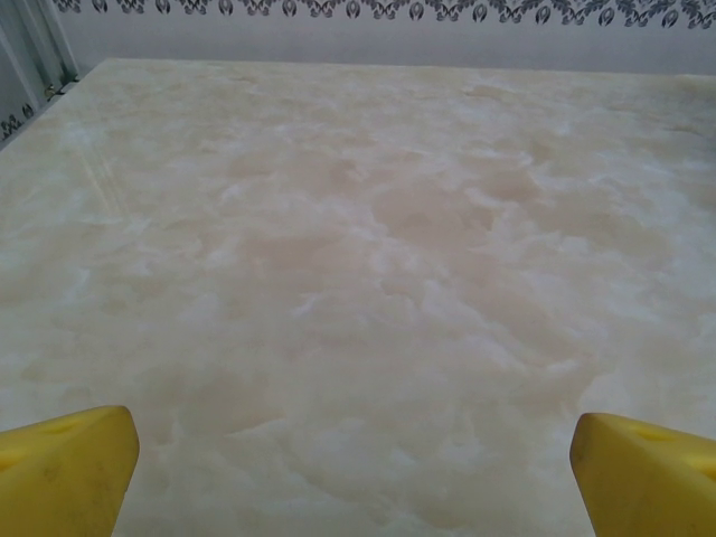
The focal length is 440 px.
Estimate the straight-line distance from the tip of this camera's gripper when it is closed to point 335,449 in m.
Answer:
0.078

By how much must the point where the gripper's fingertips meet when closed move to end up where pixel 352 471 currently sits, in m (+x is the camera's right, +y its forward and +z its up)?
(0.000, 0.065, -0.038)

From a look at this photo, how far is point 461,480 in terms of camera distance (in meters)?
0.157

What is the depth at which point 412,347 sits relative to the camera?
0.647 ft

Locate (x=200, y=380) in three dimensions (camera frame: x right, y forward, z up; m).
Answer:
(-0.063, 0.184, -0.045)

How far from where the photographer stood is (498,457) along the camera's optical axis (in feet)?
0.535

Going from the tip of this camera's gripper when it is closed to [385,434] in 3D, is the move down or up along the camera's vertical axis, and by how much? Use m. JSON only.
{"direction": "down", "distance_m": 0.028}

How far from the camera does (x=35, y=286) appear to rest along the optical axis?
0.218 metres

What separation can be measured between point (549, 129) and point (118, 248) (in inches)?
12.51

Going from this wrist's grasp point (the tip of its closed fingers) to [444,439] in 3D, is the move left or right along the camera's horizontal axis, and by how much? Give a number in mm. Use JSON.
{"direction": "right", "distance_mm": 35}

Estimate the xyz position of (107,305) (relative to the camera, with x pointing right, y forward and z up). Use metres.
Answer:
(-0.117, 0.211, -0.016)

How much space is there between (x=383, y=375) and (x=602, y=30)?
0.428 metres

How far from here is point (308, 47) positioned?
0.437m

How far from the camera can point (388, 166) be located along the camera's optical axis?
11.86 inches

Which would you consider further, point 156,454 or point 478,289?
point 478,289

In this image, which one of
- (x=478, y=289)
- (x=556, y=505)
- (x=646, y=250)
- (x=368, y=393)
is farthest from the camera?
(x=646, y=250)

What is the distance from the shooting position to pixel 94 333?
0.199 metres

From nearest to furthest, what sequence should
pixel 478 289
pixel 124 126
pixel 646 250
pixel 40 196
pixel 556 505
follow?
pixel 556 505
pixel 478 289
pixel 646 250
pixel 40 196
pixel 124 126

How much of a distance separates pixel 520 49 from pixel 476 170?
8.61 inches

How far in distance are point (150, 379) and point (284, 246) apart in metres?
0.096

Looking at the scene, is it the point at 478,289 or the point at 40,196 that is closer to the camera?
the point at 478,289

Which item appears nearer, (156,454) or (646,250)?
(156,454)

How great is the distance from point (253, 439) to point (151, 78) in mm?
366

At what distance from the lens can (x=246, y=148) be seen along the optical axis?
1.035ft

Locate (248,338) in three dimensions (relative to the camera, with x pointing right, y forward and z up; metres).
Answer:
(-0.046, 0.199, -0.030)

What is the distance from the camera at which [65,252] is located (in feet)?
0.777

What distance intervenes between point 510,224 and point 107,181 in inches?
10.05
